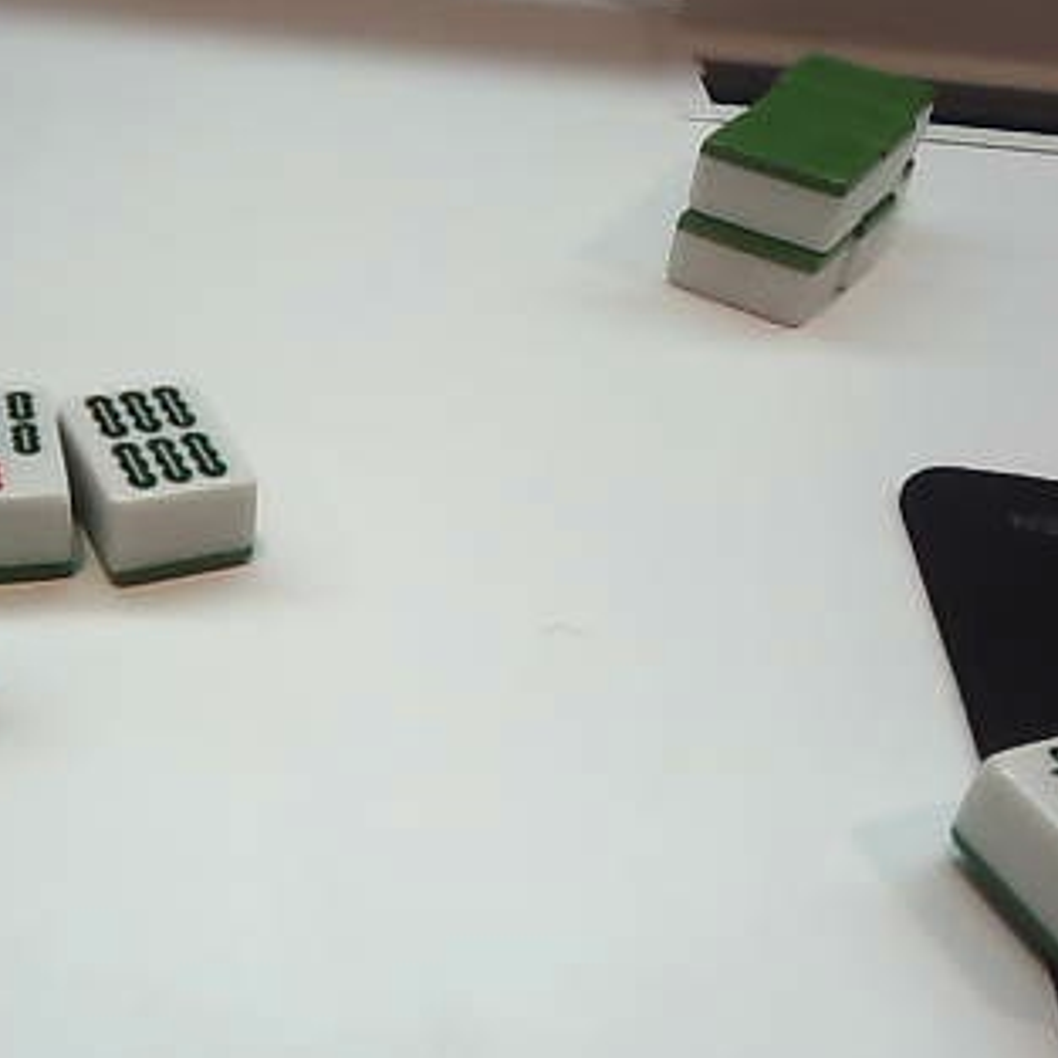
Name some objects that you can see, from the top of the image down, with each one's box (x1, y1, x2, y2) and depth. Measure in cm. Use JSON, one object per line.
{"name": "white mahjong tile", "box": [690, 68, 930, 254], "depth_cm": 43.3}
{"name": "white mahjong tile", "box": [842, 176, 909, 287], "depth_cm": 47.1}
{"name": "white mahjong tile", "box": [666, 210, 852, 328], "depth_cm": 44.8}
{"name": "white mahjong tile", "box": [61, 382, 257, 585], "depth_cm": 31.3}

